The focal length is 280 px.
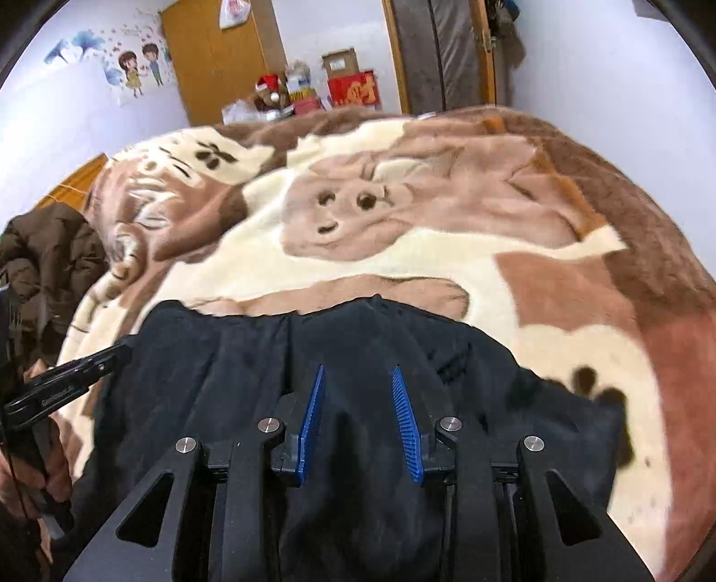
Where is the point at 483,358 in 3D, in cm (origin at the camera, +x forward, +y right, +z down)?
(13.1, 6.5, 3.5)

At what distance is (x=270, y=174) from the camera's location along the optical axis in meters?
0.509

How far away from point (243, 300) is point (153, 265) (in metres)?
0.355

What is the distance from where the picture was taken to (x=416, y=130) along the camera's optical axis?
616 millimetres

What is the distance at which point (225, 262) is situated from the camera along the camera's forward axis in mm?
407

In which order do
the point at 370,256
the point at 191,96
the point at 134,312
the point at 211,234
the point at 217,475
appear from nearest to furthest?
the point at 217,475 < the point at 370,256 < the point at 134,312 < the point at 211,234 < the point at 191,96

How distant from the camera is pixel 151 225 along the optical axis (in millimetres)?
473

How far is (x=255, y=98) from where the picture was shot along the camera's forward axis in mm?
1495

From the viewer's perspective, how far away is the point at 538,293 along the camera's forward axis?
24.2 cm

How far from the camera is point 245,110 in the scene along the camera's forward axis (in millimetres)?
1451

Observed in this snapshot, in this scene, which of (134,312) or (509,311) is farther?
(134,312)

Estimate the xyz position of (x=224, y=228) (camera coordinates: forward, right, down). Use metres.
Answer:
(0.487, -0.258, -0.122)

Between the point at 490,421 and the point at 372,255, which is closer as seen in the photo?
the point at 490,421

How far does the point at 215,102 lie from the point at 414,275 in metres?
2.325

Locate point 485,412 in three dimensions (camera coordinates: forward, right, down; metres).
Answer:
(0.120, 0.064, 0.060)

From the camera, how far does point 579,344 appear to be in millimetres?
193

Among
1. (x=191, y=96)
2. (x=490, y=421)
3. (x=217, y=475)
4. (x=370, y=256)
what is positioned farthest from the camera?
(x=191, y=96)

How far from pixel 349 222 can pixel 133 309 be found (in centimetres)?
42.3

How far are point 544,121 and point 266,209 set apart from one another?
30.68 inches

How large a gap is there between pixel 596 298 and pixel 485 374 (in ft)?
0.670

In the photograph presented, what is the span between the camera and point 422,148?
52.1cm

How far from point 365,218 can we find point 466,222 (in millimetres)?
148

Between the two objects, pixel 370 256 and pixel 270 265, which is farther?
pixel 270 265
